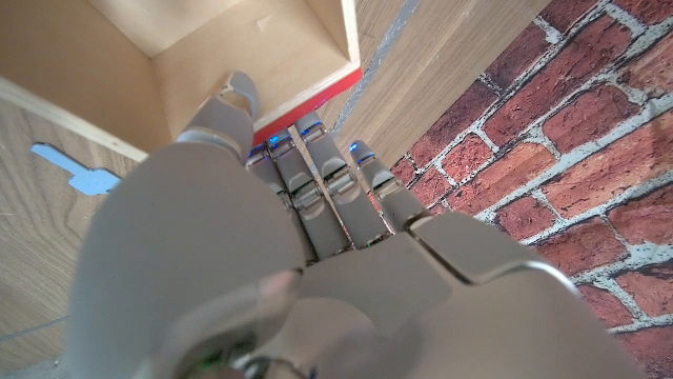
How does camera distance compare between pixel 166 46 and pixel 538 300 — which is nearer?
pixel 538 300

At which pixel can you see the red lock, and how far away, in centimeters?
(306, 97), 13.3 centimeters

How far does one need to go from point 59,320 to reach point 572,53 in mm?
907

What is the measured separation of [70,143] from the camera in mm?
189

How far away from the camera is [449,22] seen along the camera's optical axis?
0.280 metres

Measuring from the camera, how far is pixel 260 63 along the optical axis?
14.1 cm

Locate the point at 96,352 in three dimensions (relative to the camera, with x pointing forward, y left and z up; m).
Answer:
(0.039, 0.039, -0.024)

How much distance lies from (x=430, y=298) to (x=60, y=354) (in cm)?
83.1

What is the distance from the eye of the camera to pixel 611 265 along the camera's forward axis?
33.8cm

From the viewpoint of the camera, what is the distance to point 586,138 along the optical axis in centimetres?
33.9

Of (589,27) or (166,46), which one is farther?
(589,27)

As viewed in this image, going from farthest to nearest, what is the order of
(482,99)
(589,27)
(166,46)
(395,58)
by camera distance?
(482,99)
(589,27)
(395,58)
(166,46)

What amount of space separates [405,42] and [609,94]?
0.296 metres

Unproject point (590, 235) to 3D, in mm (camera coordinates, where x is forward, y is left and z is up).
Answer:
(350, -385, -55)

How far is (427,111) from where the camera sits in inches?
17.01

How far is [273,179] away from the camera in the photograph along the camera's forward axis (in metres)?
0.129

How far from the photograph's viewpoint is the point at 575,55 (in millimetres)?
336

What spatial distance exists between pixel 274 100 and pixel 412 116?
351 mm
